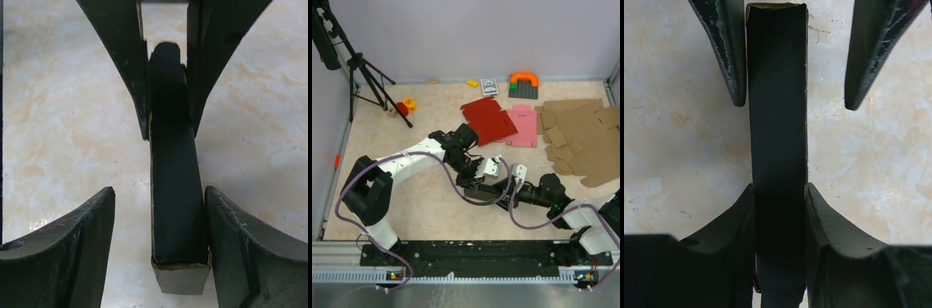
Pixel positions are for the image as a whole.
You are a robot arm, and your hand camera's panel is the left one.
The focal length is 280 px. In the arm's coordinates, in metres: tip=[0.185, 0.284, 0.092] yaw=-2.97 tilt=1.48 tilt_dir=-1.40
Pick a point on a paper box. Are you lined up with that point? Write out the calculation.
Paper box: pixel (177, 212)
Where the gripper would land if lowered straight down: (159, 194)
Gap right in the picture ≈ 0.010 m
Gap up in the picture ≈ -0.018 m
Picture right, in the arm's axes = (cos(yaw), sin(yaw)) = (cos(-2.97), sin(-2.97)) = (-0.985, -0.171)
Picture up, in the arm's axes = (-sin(yaw), cos(yaw)) = (0.171, -0.985)
Move = gap right · picture right + gap up · picture up = 0.010 · (-0.985, -0.171) + (-0.018) · (0.171, -0.985) = (-0.013, 0.016) m
New position = tip + move = (0.185, 0.284) + (-0.013, 0.016) = (0.172, 0.300) m
Length of the move = √((-0.013)² + 0.016²) = 0.021 m
Lined up (within 0.02 m)? 0.021 ≥ 0.02, so no
